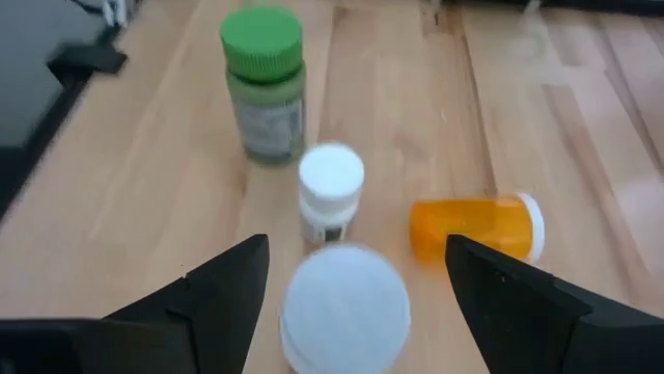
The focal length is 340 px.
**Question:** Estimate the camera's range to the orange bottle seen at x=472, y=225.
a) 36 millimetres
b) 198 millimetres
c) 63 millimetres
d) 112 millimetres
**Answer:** b)

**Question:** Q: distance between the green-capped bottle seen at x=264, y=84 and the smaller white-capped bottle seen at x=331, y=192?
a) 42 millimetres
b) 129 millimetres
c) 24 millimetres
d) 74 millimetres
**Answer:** d)

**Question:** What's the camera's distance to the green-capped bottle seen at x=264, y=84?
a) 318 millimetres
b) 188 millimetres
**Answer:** b)

